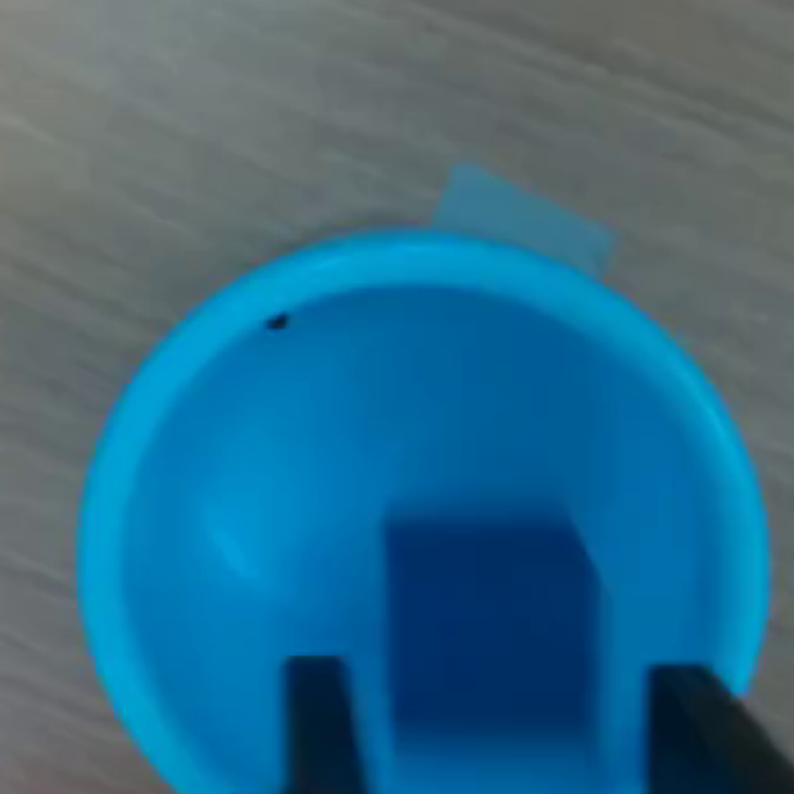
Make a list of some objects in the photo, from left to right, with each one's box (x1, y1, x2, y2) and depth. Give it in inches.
- dark blue block: [386, 517, 601, 740], 9.6 in
- blue tape piece: [433, 163, 613, 279], 10.5 in

